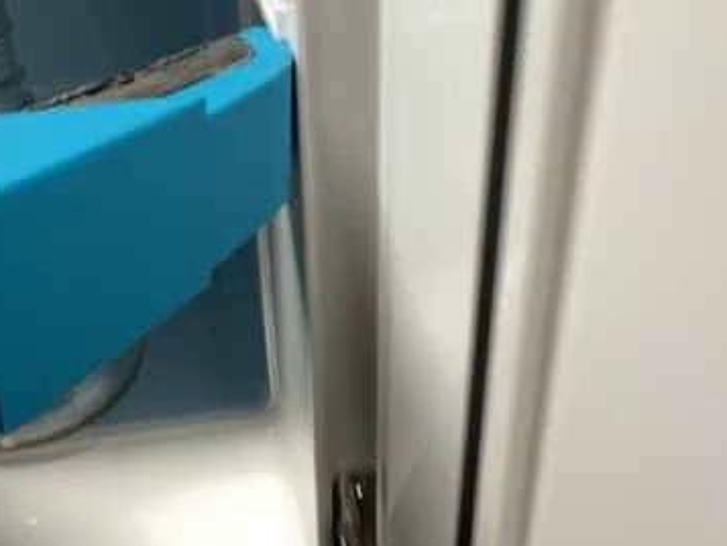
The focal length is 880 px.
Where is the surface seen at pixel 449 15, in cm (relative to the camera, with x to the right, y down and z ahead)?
(1.3, -4.1, 14.1)

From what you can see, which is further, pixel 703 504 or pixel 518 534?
pixel 518 534

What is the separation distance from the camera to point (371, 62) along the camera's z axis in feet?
0.524

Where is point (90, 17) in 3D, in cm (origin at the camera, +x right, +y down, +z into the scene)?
(-10.8, -10.2, 34.1)

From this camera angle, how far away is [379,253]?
180 mm

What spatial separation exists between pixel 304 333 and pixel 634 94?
101 mm

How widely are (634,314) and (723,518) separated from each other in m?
0.031

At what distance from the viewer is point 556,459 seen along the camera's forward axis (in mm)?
162

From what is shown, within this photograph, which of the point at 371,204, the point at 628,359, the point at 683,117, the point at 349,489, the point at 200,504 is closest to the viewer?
the point at 683,117

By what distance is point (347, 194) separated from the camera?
0.568 ft

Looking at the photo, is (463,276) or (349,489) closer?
(463,276)

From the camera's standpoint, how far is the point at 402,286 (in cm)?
17.6

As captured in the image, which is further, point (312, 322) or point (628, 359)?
point (312, 322)

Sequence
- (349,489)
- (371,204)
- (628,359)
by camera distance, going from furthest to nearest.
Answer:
1. (349,489)
2. (371,204)
3. (628,359)

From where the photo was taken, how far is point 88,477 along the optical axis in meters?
0.275

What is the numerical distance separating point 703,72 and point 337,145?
0.070 m

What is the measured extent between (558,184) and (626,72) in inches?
0.81

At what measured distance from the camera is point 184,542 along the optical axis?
0.848 ft

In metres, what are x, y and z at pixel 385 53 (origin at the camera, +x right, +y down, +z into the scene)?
(0.004, -0.039, 0.158)

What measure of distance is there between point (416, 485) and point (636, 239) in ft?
0.279

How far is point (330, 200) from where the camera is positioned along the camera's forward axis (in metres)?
0.174

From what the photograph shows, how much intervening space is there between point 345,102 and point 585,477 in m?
0.078

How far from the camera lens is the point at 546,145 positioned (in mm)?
135
